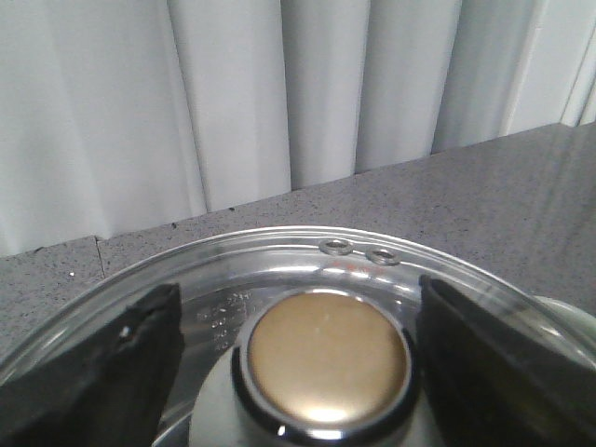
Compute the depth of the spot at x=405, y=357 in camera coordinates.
about 94 millimetres
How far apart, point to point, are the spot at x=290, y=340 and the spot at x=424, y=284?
about 36 millimetres
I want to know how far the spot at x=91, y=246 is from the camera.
about 431 millimetres
